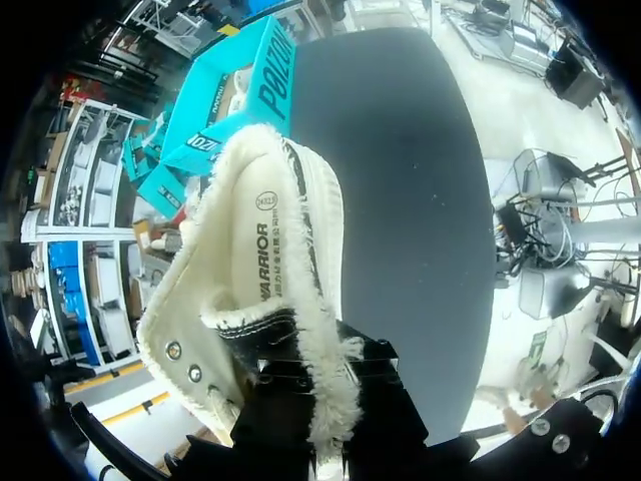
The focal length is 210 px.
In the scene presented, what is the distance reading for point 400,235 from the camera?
34.5 cm

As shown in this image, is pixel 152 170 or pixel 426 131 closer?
pixel 426 131

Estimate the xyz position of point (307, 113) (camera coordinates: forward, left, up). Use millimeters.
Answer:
(399, 41, 294)

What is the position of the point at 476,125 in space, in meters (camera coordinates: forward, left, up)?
(0.849, -0.870, 0.706)

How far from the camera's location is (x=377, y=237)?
358mm

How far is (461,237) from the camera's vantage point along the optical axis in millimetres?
309

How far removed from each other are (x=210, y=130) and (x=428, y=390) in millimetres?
649

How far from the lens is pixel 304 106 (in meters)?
0.402

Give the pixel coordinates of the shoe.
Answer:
(265, 252)

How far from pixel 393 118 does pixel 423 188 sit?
15.4 centimetres

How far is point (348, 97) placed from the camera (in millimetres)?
370

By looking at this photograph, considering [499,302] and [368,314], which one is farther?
[499,302]

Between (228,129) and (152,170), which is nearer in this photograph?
(228,129)

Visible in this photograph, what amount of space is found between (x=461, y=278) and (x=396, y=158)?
0.786 ft

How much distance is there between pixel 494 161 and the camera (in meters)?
0.782

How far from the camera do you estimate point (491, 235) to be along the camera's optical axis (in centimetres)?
29.0

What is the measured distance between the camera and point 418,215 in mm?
334

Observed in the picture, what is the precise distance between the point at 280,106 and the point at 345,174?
0.208 m
